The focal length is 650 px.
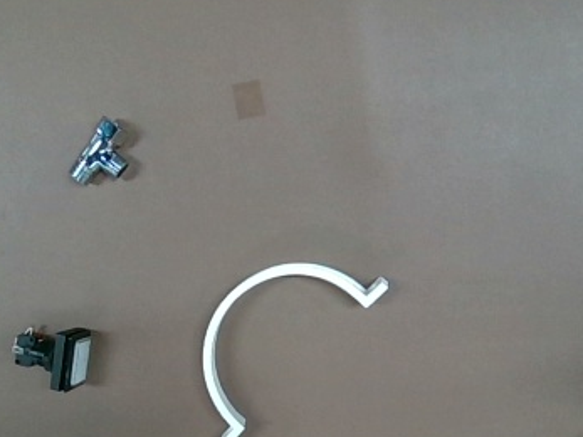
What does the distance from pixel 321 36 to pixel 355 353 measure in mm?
270

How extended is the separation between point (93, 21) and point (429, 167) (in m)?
0.308

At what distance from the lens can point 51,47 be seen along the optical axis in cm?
56.0

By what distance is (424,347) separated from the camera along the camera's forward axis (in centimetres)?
55.8

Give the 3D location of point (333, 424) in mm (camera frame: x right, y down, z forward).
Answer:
(37, 182, 561)

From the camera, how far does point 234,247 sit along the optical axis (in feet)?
1.837

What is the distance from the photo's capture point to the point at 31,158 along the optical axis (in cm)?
56.2

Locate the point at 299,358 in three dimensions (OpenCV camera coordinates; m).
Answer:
(0.007, 0.123, 0.561)

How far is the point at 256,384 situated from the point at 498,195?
0.262 meters

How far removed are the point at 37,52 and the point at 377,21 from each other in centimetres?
28.7

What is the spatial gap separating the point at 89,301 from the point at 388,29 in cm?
34.4

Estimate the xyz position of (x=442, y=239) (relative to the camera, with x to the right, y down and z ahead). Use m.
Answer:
(0.128, 0.019, 0.556)

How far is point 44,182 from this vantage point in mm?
562

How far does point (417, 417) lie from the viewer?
56.0cm

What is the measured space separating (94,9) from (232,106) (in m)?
0.141

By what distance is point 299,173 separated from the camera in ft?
1.830

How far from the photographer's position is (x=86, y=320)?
564 millimetres

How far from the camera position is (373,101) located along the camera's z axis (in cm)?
55.5
